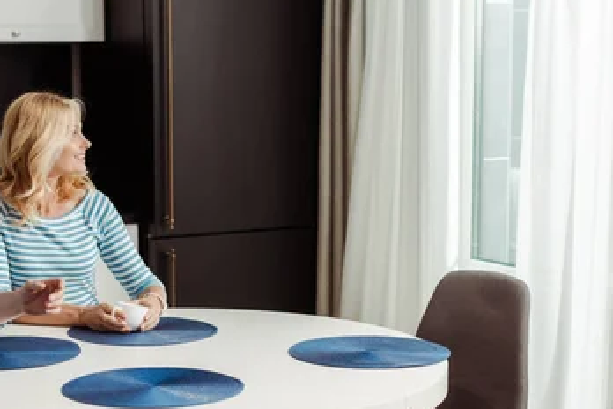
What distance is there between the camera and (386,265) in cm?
482

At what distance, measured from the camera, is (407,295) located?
15.6 feet

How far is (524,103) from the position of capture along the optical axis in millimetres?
4205

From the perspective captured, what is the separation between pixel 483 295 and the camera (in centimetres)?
347

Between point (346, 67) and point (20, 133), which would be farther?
point (346, 67)

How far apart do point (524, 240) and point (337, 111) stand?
1.03 metres

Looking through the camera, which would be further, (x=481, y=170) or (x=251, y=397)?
(x=481, y=170)

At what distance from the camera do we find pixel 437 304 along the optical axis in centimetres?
357

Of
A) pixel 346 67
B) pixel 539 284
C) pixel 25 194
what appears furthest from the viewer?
pixel 346 67

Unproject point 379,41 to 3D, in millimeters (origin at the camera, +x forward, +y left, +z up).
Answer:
(4761, -248, 554)

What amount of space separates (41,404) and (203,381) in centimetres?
34

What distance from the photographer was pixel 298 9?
195 inches

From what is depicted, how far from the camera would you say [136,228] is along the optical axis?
4.77 meters

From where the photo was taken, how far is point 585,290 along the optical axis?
402 cm

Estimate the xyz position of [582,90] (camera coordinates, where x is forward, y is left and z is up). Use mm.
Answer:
(3959, -778, 320)

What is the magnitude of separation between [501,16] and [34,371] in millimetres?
2206

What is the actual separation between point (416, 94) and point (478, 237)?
519mm

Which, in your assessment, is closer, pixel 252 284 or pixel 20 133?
pixel 20 133

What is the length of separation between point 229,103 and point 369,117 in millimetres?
485

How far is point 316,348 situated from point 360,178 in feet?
6.17

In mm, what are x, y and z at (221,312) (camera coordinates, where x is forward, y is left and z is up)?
(3454, 213, -269)

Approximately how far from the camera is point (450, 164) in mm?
4567

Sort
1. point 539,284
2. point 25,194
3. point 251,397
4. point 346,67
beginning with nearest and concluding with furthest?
point 251,397 → point 25,194 → point 539,284 → point 346,67
